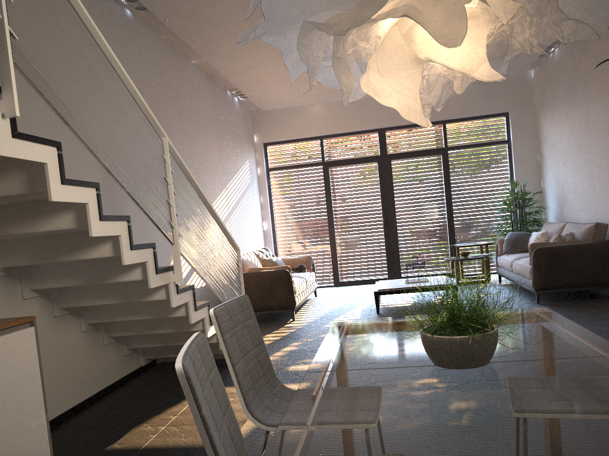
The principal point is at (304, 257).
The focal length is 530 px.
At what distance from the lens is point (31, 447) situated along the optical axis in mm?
2501

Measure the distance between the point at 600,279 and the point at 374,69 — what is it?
577cm

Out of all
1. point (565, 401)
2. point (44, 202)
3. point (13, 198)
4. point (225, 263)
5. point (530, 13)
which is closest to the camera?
point (565, 401)

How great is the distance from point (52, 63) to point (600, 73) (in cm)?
653

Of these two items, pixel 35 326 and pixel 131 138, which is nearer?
pixel 35 326

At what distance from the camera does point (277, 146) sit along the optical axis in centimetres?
1026

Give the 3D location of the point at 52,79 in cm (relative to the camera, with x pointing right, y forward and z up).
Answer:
(-113, 236, 80)

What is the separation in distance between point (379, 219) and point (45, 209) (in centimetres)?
782

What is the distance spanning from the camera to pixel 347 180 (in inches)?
397

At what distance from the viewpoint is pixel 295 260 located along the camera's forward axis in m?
8.80

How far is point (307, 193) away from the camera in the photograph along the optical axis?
10230 millimetres

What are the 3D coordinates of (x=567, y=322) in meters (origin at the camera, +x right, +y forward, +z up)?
(1.04, 2.09, -0.26)

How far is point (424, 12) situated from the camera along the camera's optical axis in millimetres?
1342

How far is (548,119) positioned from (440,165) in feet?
6.36

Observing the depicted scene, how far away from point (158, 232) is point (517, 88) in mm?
7095

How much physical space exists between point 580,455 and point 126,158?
106 inches

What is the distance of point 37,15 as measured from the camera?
229cm

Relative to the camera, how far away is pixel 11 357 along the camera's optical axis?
2423 millimetres

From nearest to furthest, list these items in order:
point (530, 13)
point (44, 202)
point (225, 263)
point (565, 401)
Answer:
point (565, 401), point (530, 13), point (44, 202), point (225, 263)

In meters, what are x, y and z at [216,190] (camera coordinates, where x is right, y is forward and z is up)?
(-1.26, 7.57, 0.96)

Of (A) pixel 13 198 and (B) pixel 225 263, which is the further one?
(B) pixel 225 263

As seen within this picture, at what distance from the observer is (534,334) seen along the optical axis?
6.36 ft

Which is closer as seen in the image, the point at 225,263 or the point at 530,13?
the point at 530,13
